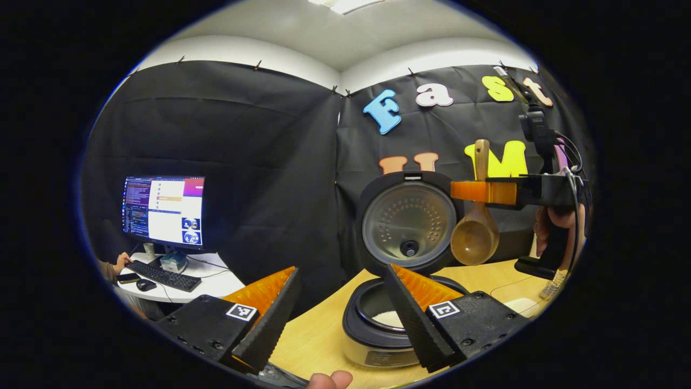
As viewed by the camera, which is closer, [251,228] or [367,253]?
[367,253]

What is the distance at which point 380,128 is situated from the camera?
96.9 centimetres

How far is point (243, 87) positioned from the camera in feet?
2.049

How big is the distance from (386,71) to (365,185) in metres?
1.478

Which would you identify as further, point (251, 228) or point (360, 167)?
point (360, 167)

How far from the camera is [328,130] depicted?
1080 mm

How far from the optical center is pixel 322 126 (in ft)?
3.423

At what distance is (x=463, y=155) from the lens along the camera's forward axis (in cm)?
64.4

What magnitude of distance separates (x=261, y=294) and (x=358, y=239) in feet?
0.859

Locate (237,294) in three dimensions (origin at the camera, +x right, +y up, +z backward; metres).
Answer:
(-0.070, -0.074, -0.079)

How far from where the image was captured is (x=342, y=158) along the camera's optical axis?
3.534ft

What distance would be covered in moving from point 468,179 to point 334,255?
0.898 metres

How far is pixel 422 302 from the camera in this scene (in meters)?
0.076

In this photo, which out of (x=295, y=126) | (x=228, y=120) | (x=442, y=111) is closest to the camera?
(x=228, y=120)

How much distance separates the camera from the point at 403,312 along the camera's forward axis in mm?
83

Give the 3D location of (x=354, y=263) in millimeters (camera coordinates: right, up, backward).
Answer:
(64, -463, -962)

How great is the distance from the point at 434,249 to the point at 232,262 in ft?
2.763

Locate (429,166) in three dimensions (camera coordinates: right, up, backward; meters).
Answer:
(0.420, 0.163, -0.762)

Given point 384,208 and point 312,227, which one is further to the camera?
point 312,227

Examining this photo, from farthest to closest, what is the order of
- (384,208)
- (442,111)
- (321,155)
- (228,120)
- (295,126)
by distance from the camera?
(321,155) → (295,126) → (442,111) → (228,120) → (384,208)

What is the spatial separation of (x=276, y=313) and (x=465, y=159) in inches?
34.21

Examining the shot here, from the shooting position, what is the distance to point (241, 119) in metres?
0.663

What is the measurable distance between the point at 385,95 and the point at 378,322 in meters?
1.249
